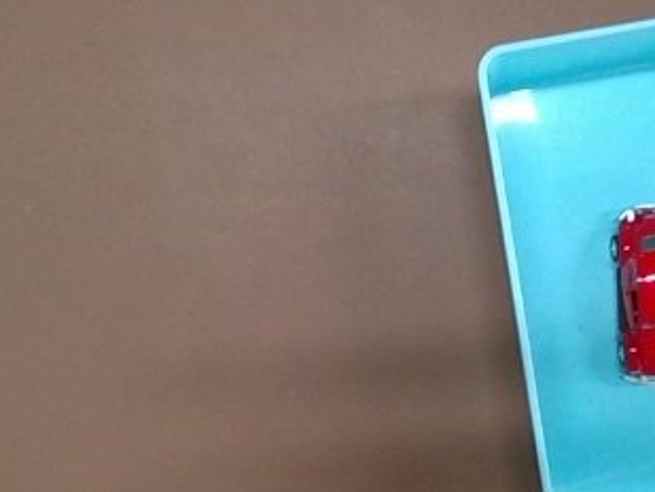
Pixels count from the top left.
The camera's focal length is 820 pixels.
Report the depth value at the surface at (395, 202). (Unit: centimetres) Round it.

55

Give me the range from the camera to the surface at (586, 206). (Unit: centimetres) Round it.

53

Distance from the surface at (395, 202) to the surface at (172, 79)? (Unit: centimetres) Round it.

17

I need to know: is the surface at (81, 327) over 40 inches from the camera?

no

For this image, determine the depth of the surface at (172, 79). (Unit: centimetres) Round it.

56

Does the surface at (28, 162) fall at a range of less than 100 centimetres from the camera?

yes

